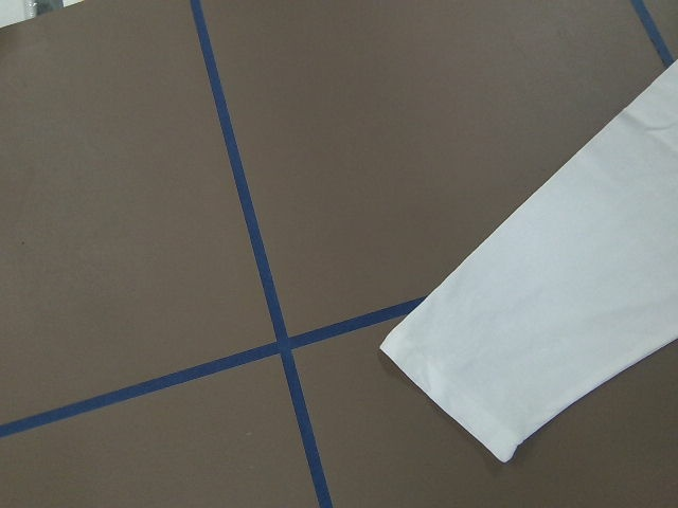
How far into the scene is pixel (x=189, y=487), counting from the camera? 39.1 cm.
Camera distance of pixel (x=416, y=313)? 40.6 cm.
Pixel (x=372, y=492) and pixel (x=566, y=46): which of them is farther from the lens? Pixel (x=566, y=46).
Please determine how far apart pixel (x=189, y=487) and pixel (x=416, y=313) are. 22.9 cm.
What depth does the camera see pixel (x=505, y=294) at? 40.4 cm.
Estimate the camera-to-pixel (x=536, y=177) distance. 42.7 cm.
